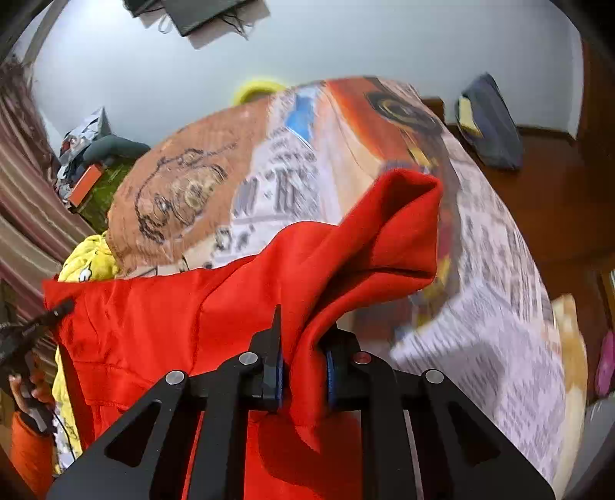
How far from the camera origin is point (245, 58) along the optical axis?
2.523ft

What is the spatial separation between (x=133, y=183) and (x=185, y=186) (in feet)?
0.497

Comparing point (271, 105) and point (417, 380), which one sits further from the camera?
point (271, 105)

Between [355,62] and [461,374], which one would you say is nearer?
[461,374]

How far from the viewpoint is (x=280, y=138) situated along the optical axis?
319 mm

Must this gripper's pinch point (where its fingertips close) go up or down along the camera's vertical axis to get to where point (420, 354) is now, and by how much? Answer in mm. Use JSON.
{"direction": "down", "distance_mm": 35}

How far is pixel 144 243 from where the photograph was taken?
0.417m

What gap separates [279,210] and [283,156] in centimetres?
8.3

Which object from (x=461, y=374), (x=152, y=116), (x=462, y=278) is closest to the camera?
(x=461, y=374)

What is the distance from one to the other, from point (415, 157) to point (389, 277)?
0.913ft

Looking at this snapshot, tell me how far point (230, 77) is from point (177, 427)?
4.039 ft

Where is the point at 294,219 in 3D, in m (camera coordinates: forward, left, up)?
(0.274, 0.008, 0.041)

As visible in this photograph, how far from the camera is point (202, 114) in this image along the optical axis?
1009 mm

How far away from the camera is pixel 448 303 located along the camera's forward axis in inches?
6.57

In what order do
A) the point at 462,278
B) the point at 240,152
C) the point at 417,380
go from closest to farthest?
the point at 417,380 → the point at 462,278 → the point at 240,152

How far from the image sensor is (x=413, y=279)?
8.6 centimetres

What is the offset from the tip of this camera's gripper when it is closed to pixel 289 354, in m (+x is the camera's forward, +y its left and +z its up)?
(-0.047, 0.005, 0.000)

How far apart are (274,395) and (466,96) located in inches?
51.37

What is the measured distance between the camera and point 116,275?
423mm

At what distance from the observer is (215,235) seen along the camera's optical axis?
308 mm

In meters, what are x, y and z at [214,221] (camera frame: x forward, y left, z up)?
(0.329, 0.127, 0.049)

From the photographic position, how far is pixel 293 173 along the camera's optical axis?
0.289 meters

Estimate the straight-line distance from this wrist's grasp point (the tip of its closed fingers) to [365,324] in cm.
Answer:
6.7

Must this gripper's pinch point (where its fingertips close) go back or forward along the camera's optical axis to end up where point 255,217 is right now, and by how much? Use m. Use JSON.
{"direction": "forward", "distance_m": 0.150}

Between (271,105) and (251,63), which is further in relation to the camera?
(251,63)

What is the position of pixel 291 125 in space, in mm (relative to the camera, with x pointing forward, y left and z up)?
(323, 15, 198)

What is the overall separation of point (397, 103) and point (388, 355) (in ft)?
1.381
